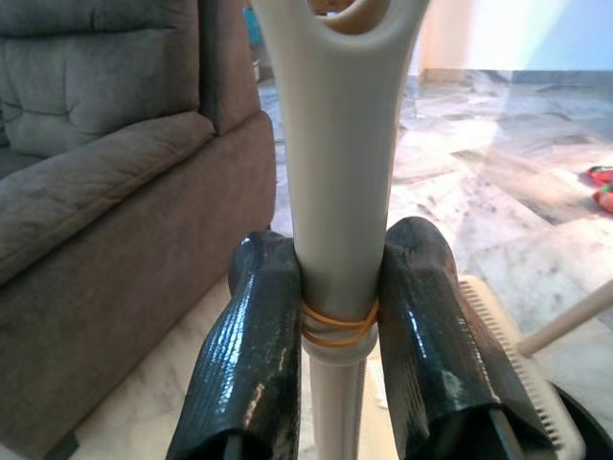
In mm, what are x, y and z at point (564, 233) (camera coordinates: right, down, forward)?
(781, 15, 1192)

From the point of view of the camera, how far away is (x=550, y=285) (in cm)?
103.3

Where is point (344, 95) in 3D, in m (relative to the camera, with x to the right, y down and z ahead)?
(0.005, -0.021, 0.061)

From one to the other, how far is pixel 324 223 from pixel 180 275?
88.8 cm

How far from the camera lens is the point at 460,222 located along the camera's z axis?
4.247 feet

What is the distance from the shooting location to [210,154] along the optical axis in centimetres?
90.8

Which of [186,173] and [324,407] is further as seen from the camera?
[186,173]

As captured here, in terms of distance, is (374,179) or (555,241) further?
(555,241)

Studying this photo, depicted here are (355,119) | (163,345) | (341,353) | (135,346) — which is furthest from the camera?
(163,345)

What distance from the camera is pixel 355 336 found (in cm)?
9.5

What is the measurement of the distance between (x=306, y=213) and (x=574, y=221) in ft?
4.669

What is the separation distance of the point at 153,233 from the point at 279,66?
819mm

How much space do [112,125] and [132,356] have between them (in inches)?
20.33

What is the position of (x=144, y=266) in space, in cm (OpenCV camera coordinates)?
(-34.7, 8.0, 81.4)

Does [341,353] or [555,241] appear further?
[555,241]

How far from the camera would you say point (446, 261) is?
0.083 m

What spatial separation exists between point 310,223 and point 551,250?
1274mm

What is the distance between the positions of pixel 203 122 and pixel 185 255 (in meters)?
0.309

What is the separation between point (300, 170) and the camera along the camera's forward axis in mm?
73

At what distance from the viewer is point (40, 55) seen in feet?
3.136

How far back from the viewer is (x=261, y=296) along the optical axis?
0.071m

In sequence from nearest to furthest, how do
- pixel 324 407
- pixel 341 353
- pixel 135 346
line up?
pixel 341 353, pixel 324 407, pixel 135 346

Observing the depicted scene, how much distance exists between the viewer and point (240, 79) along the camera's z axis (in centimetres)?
96.4
